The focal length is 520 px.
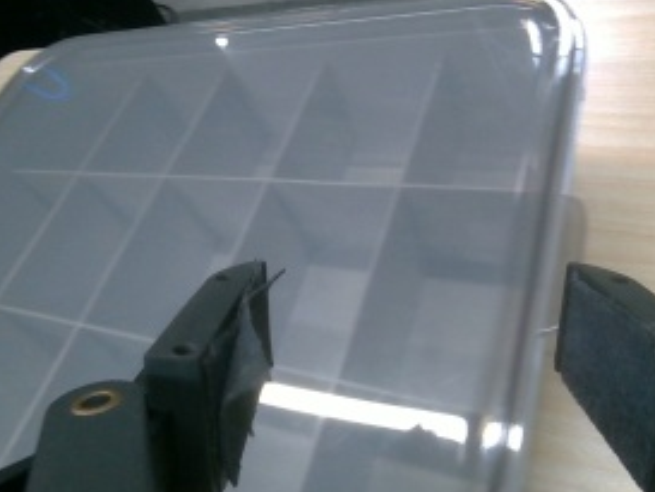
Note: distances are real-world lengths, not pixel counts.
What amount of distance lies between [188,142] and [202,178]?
0.027 metres

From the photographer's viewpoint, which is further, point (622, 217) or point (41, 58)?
point (41, 58)

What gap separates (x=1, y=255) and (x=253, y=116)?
0.146 meters

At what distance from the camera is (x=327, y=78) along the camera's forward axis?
25.4cm

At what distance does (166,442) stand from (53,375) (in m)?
0.185

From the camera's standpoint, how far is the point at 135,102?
0.303 m

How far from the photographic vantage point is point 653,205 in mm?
221

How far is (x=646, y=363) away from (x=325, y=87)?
0.209 m

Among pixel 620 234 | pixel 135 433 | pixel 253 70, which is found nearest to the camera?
pixel 135 433

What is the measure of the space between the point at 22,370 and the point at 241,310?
0.642ft

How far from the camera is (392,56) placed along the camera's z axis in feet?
0.796

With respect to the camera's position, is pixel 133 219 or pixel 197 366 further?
pixel 133 219

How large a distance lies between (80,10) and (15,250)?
41.62 inches

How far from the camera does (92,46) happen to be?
333 mm

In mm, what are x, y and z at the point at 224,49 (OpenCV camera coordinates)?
(-55, -107, 290)

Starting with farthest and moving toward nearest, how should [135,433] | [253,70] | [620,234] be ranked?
[253,70] > [620,234] > [135,433]

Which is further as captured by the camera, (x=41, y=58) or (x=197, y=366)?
(x=41, y=58)

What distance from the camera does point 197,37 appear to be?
0.995 feet

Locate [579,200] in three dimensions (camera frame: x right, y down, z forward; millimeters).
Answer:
(118, -21, 236)

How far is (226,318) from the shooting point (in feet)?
0.261

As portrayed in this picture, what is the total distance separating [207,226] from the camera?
0.800 feet

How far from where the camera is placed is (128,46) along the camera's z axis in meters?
0.324

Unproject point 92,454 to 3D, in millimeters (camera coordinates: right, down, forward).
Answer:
(-25, 23, 57)
